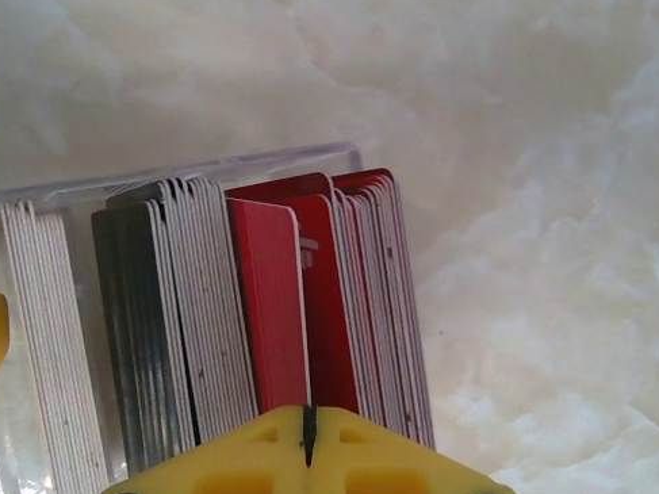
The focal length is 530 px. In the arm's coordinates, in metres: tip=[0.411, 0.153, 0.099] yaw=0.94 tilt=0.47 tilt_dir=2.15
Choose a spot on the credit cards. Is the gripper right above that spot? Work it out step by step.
Credit cards: pixel (175, 311)
Where the gripper would land: (296, 407)
Gap right in the image ≈ -0.024 m
Gap up in the image ≈ 0.020 m
Image right, in the arm's axes = (cos(yaw), sin(yaw)) = (cos(0.94), sin(0.94)) = (0.590, 0.808)
Image up, in the arm's axes = (-sin(yaw), cos(yaw)) = (-0.808, 0.590)
Move = gap right × image right + gap up × image up = -0.024 × (0.590, 0.808) + 0.020 × (-0.808, 0.590) = (-0.030, -0.008) m
New position = tip + move = (0.411, 0.153) + (-0.030, -0.008) = (0.381, 0.145) m
Length of the move = √((-0.030)² + (-0.008)²) = 0.031 m
Lined up (within 0.02 m)? 0.031 ≥ 0.02, so no
